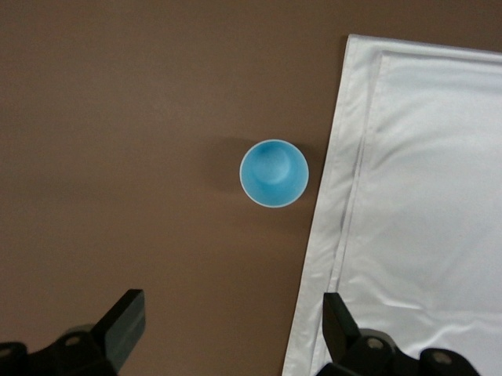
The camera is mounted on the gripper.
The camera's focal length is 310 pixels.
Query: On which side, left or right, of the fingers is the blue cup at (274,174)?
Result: Right
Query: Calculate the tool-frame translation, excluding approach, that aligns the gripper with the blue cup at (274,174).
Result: Right by 39 millimeters and up by 63 millimeters
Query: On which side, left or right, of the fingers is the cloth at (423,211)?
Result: Right
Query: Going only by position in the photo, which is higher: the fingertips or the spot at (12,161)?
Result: The spot at (12,161)
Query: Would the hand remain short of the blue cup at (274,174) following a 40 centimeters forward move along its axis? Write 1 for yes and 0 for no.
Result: 0
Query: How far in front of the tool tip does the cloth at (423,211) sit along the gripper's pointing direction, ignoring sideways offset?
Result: ~266 millimeters
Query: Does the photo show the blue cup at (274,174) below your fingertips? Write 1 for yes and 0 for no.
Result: 0
